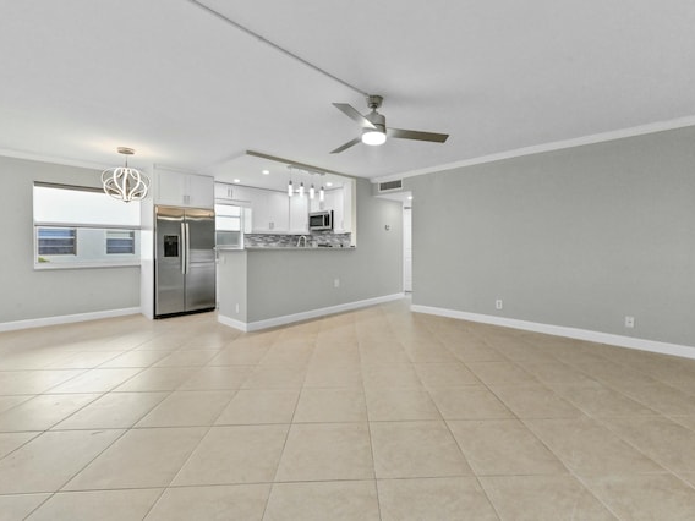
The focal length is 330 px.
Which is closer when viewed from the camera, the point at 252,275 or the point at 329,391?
the point at 329,391

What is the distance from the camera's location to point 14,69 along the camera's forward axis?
2.50 metres

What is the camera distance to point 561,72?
95.9 inches

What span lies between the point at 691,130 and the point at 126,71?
204 inches

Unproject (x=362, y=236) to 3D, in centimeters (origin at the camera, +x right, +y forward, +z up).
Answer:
(30, 623, 45)

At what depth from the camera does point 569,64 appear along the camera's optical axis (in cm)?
232

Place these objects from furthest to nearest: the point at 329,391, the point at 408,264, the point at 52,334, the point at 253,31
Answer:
the point at 408,264
the point at 52,334
the point at 329,391
the point at 253,31

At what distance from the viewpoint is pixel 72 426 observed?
2.19 metres

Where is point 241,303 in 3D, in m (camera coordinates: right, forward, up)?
(-1.45, 4.59, -0.60)

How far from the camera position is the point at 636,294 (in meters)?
3.53

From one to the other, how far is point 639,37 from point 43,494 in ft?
13.5

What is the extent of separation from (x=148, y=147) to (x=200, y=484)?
4280 millimetres

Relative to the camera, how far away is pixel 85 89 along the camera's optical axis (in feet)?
9.22

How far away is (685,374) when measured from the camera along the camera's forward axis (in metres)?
2.81

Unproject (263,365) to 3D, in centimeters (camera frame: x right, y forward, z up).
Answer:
(-81, 323, -102)

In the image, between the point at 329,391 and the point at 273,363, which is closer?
the point at 329,391

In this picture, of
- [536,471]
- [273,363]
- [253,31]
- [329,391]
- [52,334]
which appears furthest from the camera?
[52,334]

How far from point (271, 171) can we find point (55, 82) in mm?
2895

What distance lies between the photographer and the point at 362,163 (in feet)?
16.8

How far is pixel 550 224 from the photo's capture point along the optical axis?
4157 millimetres

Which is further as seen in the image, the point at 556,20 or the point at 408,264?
the point at 408,264

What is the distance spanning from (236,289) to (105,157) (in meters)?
2.80

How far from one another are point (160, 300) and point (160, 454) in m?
4.07
